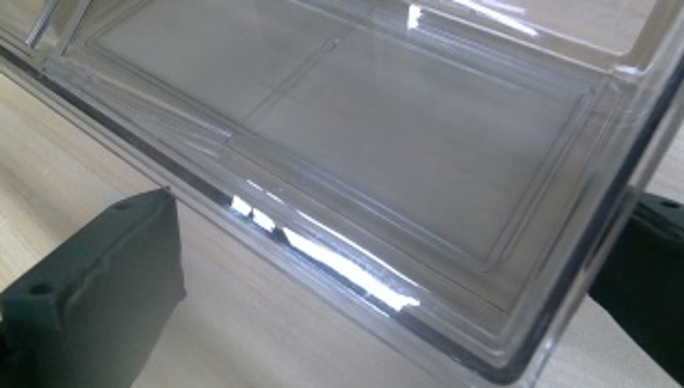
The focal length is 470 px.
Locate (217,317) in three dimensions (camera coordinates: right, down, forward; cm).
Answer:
(-4.2, 4.1, 16.0)

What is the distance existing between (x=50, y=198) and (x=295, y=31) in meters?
0.134

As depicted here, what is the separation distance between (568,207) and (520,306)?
44 millimetres

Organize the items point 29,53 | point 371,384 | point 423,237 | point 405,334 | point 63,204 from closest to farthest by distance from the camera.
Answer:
point 405,334 → point 29,53 → point 371,384 → point 423,237 → point 63,204

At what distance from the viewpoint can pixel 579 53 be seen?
21.1 cm

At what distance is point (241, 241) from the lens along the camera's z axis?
0.173m

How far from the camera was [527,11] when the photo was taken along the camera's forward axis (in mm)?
229

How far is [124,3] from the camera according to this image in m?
0.258

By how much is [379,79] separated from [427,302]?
10.4 cm

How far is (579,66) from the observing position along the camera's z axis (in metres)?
0.206

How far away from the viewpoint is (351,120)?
0.199m

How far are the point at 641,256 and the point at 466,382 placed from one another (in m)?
0.037

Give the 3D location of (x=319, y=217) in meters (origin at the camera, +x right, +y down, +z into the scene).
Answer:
(-0.008, 0.009, 0.177)

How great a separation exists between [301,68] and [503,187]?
0.348ft

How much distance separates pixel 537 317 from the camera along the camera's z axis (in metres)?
0.069

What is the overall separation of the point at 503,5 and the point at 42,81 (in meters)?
0.207

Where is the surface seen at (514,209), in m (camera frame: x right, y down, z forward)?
(0.062, 0.005, 0.170)

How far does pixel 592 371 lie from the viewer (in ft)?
0.463

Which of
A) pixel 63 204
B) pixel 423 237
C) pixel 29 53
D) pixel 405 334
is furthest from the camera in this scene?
pixel 63 204

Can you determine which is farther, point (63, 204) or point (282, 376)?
point (63, 204)

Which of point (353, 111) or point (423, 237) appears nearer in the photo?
point (423, 237)

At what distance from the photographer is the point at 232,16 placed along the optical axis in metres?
0.244

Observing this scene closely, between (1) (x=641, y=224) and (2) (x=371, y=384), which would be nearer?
(1) (x=641, y=224)
